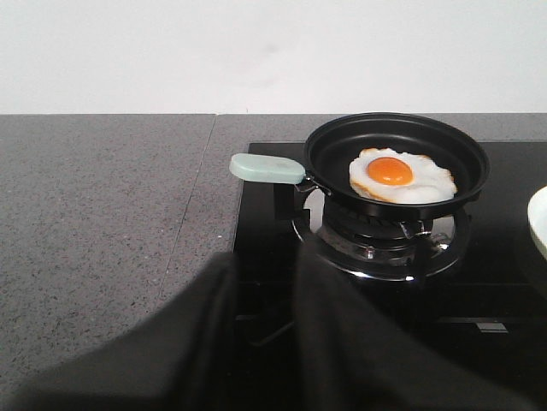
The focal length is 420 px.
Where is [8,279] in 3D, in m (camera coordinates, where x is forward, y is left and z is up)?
(0.387, 0.244, -0.085)

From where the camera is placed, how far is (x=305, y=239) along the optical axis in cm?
40.8

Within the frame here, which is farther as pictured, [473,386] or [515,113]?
[515,113]

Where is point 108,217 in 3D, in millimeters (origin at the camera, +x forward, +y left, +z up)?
(459, 181, -33)

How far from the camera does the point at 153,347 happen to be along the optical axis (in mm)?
69

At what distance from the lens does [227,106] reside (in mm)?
665

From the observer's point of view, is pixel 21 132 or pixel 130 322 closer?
pixel 130 322

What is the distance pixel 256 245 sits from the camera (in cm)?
41.6

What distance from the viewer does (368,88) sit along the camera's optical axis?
2.111 ft

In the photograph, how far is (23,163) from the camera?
0.553 m

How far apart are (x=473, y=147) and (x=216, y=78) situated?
38.8 cm

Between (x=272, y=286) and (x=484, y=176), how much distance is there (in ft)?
0.672

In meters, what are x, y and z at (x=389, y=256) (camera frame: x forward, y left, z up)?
(0.382, -0.104, -0.063)

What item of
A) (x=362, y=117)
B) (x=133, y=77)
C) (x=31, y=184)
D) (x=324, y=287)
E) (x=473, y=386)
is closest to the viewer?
(x=473, y=386)

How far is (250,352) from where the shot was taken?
320mm

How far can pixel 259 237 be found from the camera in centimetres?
42.6

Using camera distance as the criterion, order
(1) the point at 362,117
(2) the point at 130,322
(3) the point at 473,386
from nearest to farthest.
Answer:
1. (3) the point at 473,386
2. (2) the point at 130,322
3. (1) the point at 362,117

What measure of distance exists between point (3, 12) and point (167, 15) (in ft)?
0.754

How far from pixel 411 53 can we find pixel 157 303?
1.594 feet

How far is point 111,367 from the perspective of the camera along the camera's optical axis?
6.1 centimetres

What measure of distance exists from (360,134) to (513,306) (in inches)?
8.52

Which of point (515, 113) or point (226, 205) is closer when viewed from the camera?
point (226, 205)

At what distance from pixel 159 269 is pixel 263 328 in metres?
0.121
